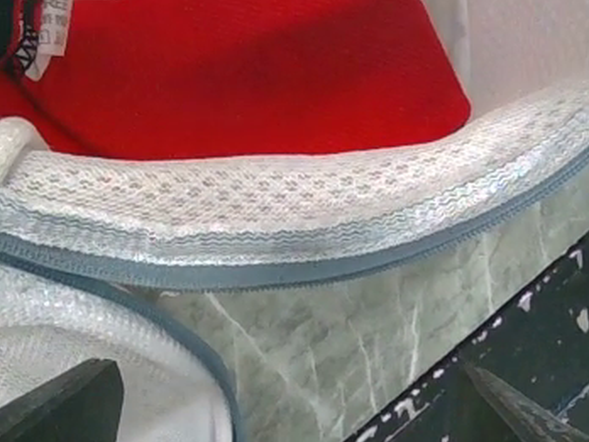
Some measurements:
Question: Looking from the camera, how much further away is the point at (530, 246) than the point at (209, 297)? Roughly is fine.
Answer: 79 mm

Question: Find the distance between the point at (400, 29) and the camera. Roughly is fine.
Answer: 253 mm

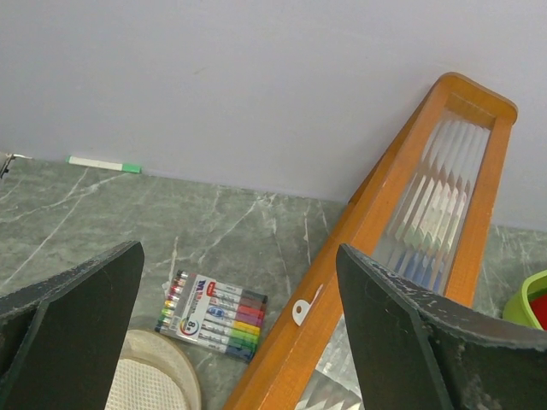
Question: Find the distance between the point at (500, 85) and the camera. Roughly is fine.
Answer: 540 mm

